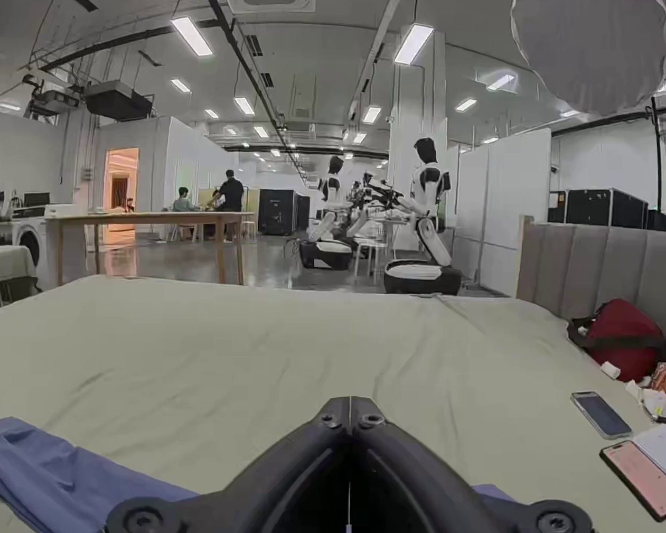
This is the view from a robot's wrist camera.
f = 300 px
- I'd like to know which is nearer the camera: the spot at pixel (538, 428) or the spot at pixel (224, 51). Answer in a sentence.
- Weighing the spot at pixel (538, 428) against the spot at pixel (224, 51) for camera distance, the nearer is the spot at pixel (538, 428).
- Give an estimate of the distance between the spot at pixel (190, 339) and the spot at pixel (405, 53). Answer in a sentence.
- Taking depth into account, the spot at pixel (190, 339) and the spot at pixel (405, 53) are 4.93 m apart.
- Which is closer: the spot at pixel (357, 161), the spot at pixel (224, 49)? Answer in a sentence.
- Looking at the spot at pixel (357, 161) and the spot at pixel (224, 49), what sits nearer the lens is the spot at pixel (224, 49).
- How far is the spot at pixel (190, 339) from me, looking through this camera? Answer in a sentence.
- The photo places the spot at pixel (190, 339) at a depth of 0.64 m.
